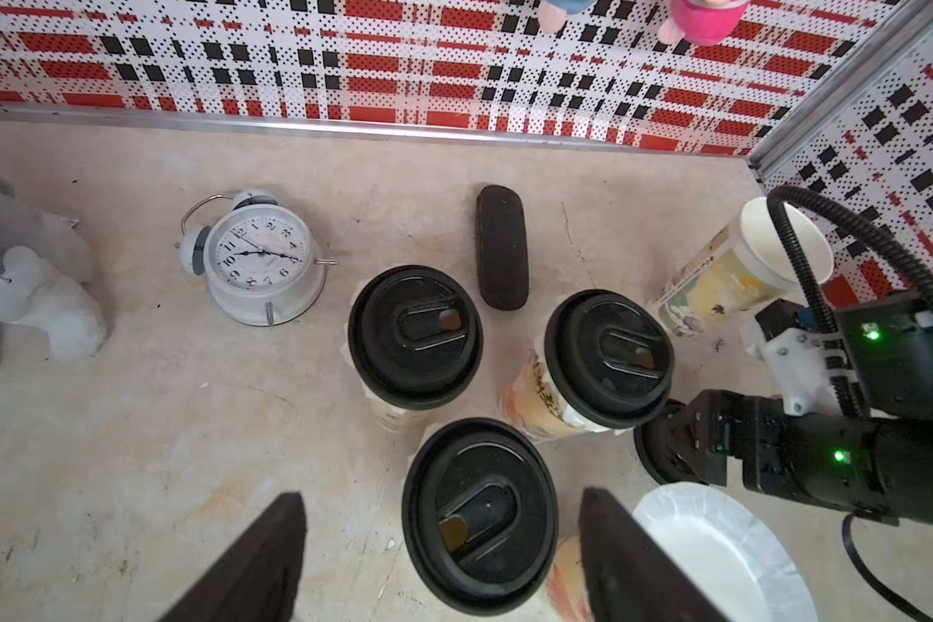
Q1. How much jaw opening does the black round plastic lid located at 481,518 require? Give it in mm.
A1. 82 millimeters

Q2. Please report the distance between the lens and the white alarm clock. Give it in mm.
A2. 409 millimeters

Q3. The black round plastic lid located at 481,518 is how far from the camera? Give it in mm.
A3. 212 millimeters

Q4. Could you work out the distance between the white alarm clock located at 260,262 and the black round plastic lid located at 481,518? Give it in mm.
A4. 313 millimeters

